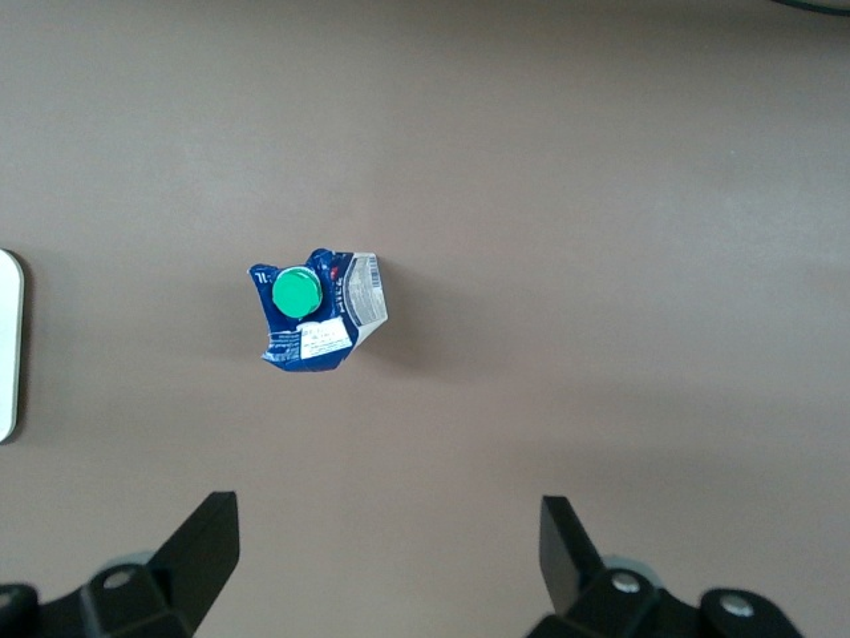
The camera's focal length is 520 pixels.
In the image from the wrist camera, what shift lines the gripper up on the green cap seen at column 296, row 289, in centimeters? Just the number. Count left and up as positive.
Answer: 7.4, 6.0
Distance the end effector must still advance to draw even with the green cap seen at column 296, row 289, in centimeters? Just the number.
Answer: 18.4
